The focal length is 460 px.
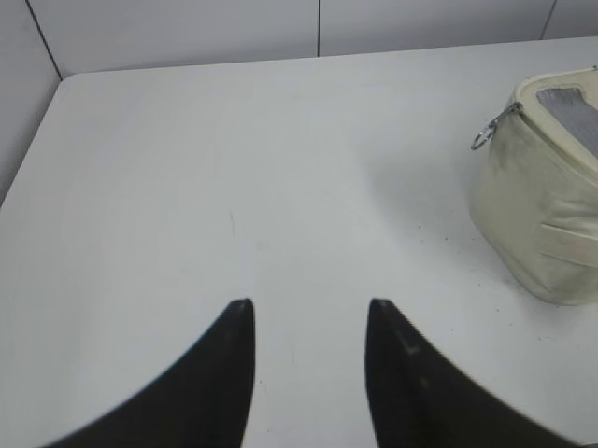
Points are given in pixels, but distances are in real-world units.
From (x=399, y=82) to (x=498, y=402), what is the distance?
613 mm

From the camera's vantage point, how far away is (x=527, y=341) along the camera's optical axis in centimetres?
37.9

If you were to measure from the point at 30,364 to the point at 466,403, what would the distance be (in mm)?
393

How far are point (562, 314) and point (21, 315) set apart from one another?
1.522 ft

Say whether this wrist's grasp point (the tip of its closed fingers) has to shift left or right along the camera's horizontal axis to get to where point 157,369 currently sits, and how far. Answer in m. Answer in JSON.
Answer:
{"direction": "left", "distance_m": 0.114}

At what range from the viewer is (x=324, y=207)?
48.2cm

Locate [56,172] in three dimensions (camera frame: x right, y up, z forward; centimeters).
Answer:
(-27.5, 4.1, 52.4)

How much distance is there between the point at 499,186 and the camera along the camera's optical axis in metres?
0.400

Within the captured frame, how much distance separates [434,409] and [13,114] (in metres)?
0.620

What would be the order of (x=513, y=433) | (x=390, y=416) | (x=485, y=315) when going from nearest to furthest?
(x=513, y=433), (x=390, y=416), (x=485, y=315)

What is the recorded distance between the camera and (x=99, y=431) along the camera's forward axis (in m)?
0.065

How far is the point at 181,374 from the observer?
0.082 meters

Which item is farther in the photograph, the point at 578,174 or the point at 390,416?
the point at 578,174

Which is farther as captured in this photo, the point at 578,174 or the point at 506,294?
the point at 506,294

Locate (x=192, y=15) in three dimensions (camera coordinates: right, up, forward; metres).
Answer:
(-0.148, 0.267, 0.639)

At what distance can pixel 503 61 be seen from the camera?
2.217ft

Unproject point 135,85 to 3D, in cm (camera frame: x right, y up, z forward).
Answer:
(-22.9, 17.2, 64.4)

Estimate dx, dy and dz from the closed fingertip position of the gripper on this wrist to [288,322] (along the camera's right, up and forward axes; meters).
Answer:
(-0.012, -0.065, 0.271)

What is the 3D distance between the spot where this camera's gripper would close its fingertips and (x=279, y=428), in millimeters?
249

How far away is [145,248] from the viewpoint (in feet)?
1.466

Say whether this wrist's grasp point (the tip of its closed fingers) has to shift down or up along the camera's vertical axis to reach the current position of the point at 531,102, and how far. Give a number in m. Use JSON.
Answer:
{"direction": "up", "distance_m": 0.115}

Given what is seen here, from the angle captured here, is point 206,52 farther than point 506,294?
Yes

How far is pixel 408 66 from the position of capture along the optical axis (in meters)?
0.669

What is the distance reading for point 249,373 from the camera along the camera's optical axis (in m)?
0.109

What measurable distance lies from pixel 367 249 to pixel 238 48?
397 mm

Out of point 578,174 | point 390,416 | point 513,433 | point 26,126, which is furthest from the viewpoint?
point 26,126

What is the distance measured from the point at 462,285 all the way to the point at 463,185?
132 millimetres
